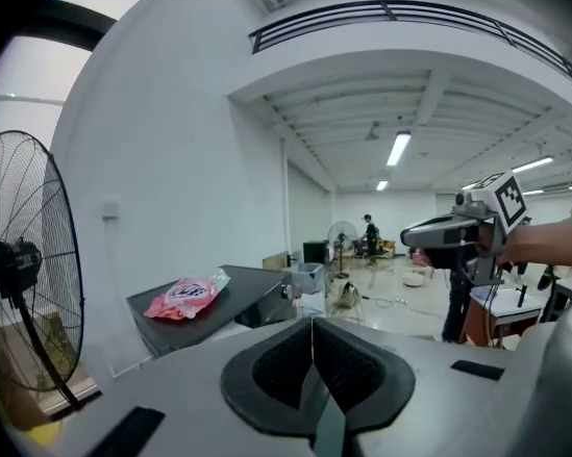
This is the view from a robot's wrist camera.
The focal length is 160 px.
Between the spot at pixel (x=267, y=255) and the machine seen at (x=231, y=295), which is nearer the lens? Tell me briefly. The machine seen at (x=231, y=295) is closer to the camera.
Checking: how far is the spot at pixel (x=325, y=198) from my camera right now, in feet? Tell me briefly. Approximately 17 ft.
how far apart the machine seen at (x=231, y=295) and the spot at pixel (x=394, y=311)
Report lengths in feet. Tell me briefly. I'd say 8 ft.
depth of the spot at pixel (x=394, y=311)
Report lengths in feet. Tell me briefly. 6 ft from the camera.
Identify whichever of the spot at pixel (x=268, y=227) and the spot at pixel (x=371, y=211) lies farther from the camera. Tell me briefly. The farther one is the spot at pixel (x=371, y=211).
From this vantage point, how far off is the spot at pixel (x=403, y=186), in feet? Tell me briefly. The camera is 15 ft from the spot at pixel (x=403, y=186).
